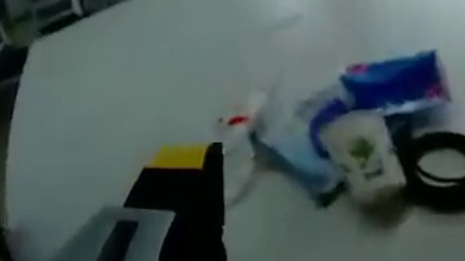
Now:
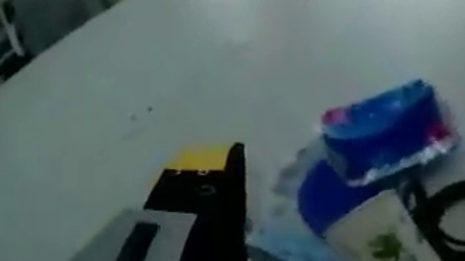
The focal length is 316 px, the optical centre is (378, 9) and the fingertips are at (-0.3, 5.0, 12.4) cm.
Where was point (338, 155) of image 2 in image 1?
[350, 94]
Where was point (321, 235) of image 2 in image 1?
[320, 150]
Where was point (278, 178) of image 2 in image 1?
[297, 105]
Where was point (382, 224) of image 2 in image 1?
[363, 128]
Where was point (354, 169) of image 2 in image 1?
[359, 105]
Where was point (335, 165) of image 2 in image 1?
[345, 100]
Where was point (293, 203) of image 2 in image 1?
[305, 127]
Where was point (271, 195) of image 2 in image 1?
[289, 115]
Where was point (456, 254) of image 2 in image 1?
[427, 187]
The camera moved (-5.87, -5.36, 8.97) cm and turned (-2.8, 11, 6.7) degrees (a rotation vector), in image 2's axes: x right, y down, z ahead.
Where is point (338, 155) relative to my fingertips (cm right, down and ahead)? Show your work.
Same point in image 1: (350, 94)
Lens distortion: too large to triangulate
Depth ≈ 30.0 cm
Right of the camera ≈ -4.1 cm
Down from the camera ≈ 15.1 cm
Offset = (right, down, depth) - fingertips = (-4.1, 15.1, 30.0) - (-0.3, 5.0, 12.4) = (-3.8, 10.1, 17.6) cm
Would the fingertips close on that exact spot? no
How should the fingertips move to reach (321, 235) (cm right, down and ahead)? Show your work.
Same point in image 1: (320, 150)
Lens distortion: too large to triangulate
Depth ≈ 23.5 cm
Right of the camera ≈ -5.3 cm
Down from the camera ≈ 20.9 cm
Offset = (right, down, depth) - fingertips = (-5.3, 20.9, 23.5) - (-0.3, 5.0, 12.4) = (-5.0, 15.9, 11.1) cm
Would the fingertips close on that exact spot? no
